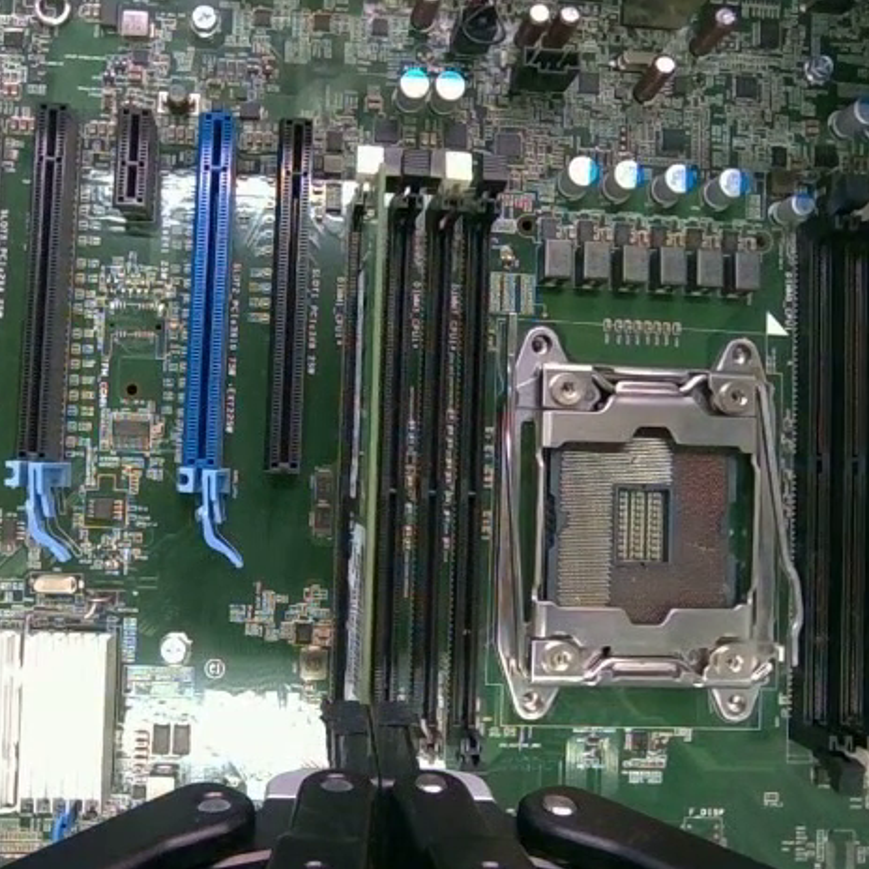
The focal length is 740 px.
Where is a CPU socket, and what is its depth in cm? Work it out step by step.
Position in the image: (643, 544)
Edge pixels: (646, 686), (652, 370)
Span in the image = √((652 − 646)² + (686 − 370)²) = 316 px
Real span ≈ 8.4 cm
Distance = focal length × real span ÷ span in the image = 740 × 8.4 ÷ 316 = 19.7 cm
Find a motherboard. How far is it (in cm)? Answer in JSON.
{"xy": [235, 366], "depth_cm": 19.4}
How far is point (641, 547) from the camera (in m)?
0.197
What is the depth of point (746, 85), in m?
0.206
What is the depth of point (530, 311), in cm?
20.0
